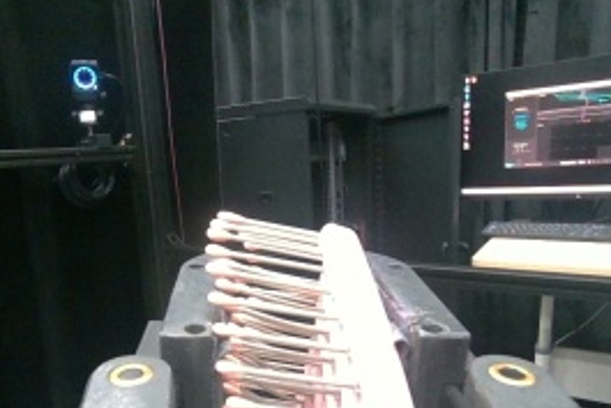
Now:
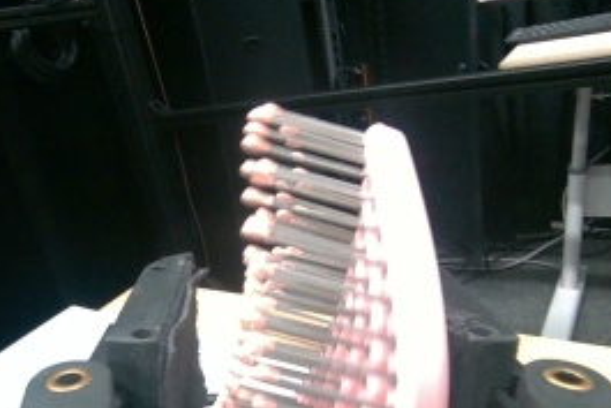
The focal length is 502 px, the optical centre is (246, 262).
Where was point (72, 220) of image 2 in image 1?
[78, 329]
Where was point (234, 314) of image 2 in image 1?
out of view
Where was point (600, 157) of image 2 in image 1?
[565, 339]
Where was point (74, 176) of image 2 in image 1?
[88, 290]
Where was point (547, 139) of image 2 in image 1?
[521, 313]
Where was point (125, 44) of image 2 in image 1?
[156, 185]
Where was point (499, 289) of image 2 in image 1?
out of view
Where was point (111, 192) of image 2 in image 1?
[118, 307]
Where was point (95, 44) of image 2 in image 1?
[130, 181]
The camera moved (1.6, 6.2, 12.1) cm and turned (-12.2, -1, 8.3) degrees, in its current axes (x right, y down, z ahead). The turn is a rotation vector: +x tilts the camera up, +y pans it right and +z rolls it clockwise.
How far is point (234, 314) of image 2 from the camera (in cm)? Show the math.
In image 1: out of view, so can't triangulate
Depth ~ 48.8 cm
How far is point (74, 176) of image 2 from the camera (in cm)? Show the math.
In image 1: (88, 290)
Lens distortion: small
Without the rotation = (88, 290) rotated by (12.2, 1, -8.3) degrees = (95, 205)
Disparity in y = 205 - 176 = 29 px
Pixels from centre = 205 - 262 = -57 px
Depth = (focal length * move down - pixels from centre * move ahead) / disparity = (502 * 6.2 - (-57) * 12.1) / 29 = (3112.4 - (-689.7)) / 29 = 3802.1 / 29 = 131.1 cm
